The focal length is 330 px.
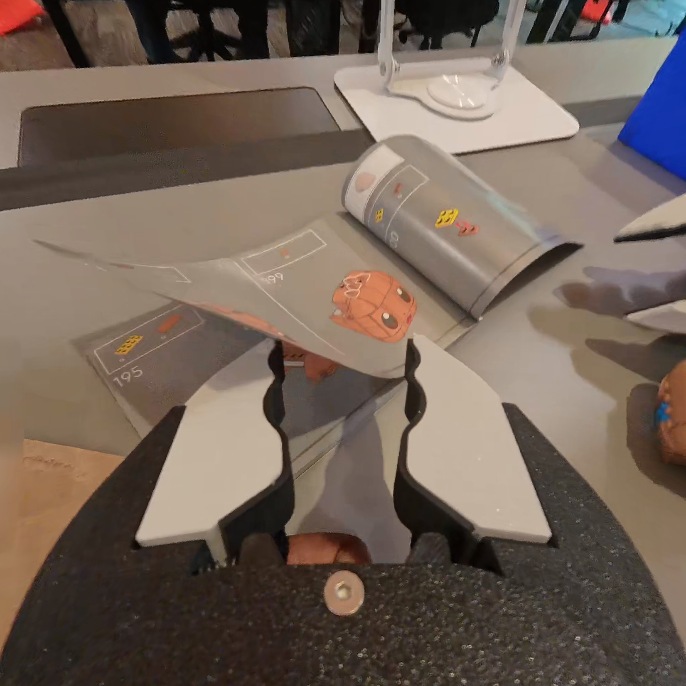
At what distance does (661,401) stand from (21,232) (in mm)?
404

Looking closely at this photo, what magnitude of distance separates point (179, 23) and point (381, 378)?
3.124 m

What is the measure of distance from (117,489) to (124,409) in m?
0.118

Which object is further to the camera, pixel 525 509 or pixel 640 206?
pixel 640 206

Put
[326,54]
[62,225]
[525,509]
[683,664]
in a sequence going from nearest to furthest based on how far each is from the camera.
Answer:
[683,664] → [525,509] → [62,225] → [326,54]

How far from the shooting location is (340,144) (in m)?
0.311

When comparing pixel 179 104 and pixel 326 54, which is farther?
pixel 326 54

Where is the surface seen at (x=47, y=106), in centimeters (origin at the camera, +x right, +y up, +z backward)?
(-25.0, 19.8, -30.2)

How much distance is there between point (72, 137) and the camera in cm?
28.3

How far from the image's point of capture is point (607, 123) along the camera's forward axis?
375 millimetres

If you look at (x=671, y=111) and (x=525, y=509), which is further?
(x=671, y=111)

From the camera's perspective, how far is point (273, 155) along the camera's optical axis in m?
0.295

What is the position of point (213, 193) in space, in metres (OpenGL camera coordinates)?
(-0.098, 0.111, -0.263)

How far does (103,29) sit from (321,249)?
3147 millimetres

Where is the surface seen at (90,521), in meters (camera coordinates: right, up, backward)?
(-0.048, -0.034, -0.062)

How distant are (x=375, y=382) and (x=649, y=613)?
0.468 ft

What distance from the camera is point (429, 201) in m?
0.203

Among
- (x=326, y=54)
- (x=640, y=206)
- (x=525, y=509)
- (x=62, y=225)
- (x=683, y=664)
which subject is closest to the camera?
(x=683, y=664)

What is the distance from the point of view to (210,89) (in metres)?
0.339

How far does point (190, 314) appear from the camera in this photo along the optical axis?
0.200 m

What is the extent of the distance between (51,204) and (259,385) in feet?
0.826

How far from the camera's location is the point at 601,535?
0.058 m

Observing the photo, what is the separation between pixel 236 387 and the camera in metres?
0.097
